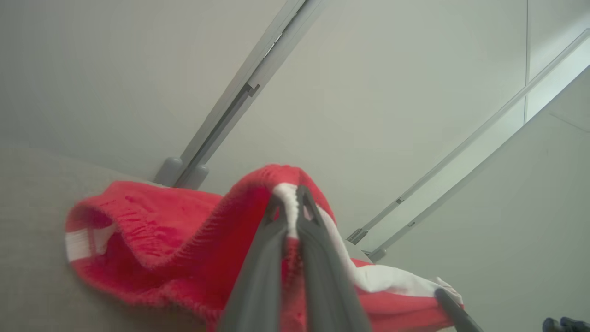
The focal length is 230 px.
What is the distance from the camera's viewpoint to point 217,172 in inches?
25.10

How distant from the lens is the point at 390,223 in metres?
1.233

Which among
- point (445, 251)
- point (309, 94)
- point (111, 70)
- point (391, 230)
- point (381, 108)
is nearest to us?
point (111, 70)

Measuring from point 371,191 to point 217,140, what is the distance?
0.735m

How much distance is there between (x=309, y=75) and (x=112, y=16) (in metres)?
0.397

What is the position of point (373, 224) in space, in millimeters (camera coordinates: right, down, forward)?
(438, 272, 1265)

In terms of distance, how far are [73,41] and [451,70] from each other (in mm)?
979

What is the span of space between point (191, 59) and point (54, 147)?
32.1cm

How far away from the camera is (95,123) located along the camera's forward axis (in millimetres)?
424

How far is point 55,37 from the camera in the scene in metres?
0.322

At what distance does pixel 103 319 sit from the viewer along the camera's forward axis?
0.136 meters

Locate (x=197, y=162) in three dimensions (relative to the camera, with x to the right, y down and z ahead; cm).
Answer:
(-25.9, -3.7, 59.5)

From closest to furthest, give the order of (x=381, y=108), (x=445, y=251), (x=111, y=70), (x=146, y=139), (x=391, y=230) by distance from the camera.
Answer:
1. (x=111, y=70)
2. (x=146, y=139)
3. (x=381, y=108)
4. (x=445, y=251)
5. (x=391, y=230)

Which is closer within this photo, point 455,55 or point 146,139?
point 146,139

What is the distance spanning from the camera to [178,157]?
551 mm

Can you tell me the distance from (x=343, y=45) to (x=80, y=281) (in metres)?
0.624

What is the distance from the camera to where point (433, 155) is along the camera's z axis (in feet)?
3.432

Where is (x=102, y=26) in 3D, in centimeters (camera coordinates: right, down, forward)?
(-31.2, -24.2, 34.3)

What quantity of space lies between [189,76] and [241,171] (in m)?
0.293

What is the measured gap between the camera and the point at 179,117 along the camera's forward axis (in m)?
0.491

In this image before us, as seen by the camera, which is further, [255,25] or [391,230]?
[391,230]

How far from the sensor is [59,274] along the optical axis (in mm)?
137

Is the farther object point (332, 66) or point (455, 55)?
point (455, 55)
